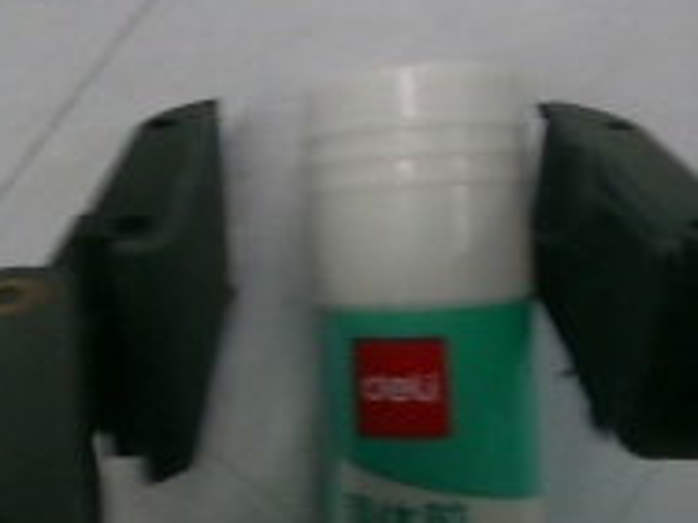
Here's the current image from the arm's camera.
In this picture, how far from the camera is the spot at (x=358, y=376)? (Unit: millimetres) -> 85 mm
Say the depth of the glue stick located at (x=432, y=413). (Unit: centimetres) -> 8.5 cm
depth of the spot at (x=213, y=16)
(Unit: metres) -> 0.108 m
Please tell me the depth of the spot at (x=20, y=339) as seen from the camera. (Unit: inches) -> 2.6 in
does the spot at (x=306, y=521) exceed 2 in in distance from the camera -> yes
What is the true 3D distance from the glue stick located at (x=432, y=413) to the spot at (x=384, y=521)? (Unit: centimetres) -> 1.3 cm
